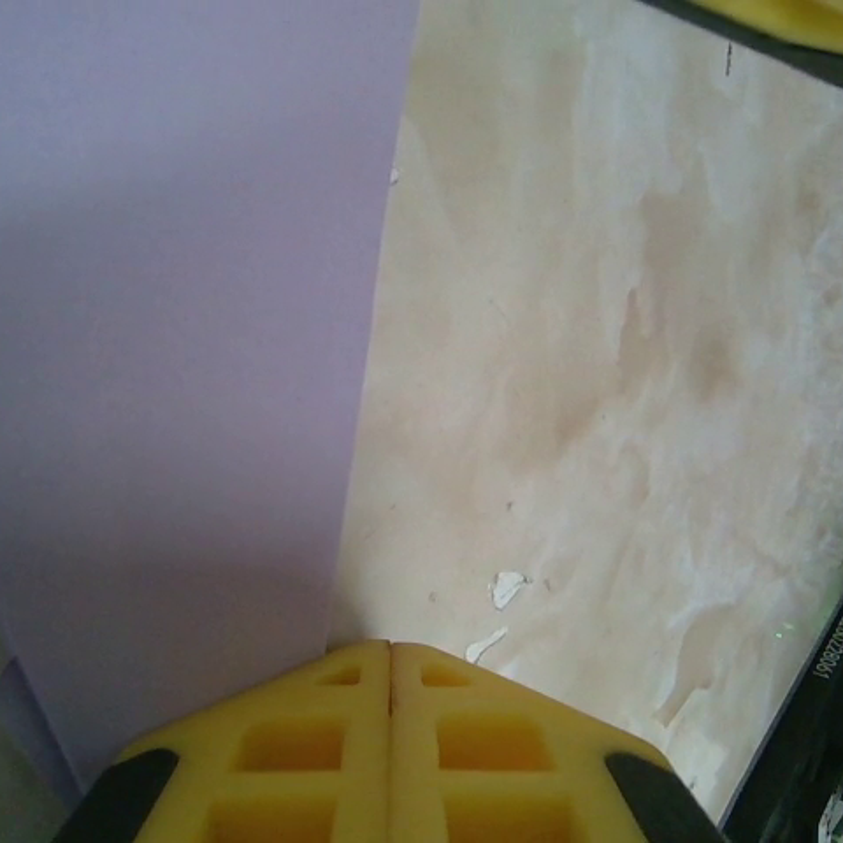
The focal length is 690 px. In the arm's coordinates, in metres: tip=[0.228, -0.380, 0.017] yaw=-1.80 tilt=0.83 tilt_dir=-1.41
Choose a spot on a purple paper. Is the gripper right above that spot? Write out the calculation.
Purple paper: at (108, 218)
Spot straight below the gripper: (378, 673)
Error right in the picture ≈ -0.035 m
Error up in the picture ≈ 0.057 m
Picture right, in the arm's axes = (cos(yaw), sin(yaw)) = (cos(-1.80), sin(-1.80)) = (-0.227, -0.974)
Picture up, in the arm's axes = (-sin(yaw), cos(yaw)) = (0.974, -0.227)
Move = error right * picture right + error up * picture up = -0.035 * (-0.227, -0.974) + 0.057 * (0.974, -0.227) = (0.063, 0.021) m
Target = tip + move = (0.228, -0.380) + (0.063, 0.021) = (0.291, -0.359) m
Length of the move = sqrt(0.063^2 + 0.021^2) = 0.066 m
Lined up (within 0.02 m)? 0.066 >= 0.02, so no
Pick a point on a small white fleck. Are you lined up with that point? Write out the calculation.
Small white fleck: at (483, 645)
Spot straight below the gripper: (378, 673)
Error right in the picture ≈ 0.026 m
Error up in the picture ≈ -0.005 m (measured in the arm's xy plane; from this camera angle, the point appears above the landing spot)
Picture right, in the arm's axes = (cos(yaw), sin(yaw)) = (cos(-1.80), sin(-1.80)) = (-0.227, -0.974)
Picture up, in the arm's axes = (-sin(yaw), cos(yaw)) = (0.974, -0.227)
Move = error right * picture right + error up * picture up = 0.026 * (-0.227, -0.974) + (-0.005) * (0.974, -0.227) = (-0.011, -0.024) m
Target = tip + move = (0.228, -0.380) + (-0.011, -0.024) = (0.217, -0.404) m
Length of the move = sqrt((-0.011)^2 + (-0.024)^2) = 0.026 m
Lined up (within 0.02 m)? 0.026 >= 0.02, so no
